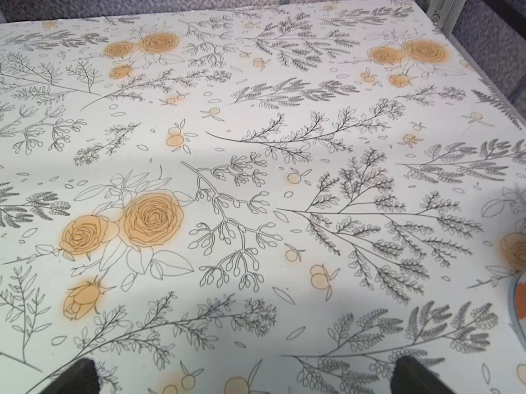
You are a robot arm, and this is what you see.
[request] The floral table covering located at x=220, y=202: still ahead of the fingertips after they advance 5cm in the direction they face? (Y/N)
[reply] Y
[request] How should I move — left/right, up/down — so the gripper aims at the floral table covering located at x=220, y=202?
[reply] Left by 1.4cm; up by 0.1cm
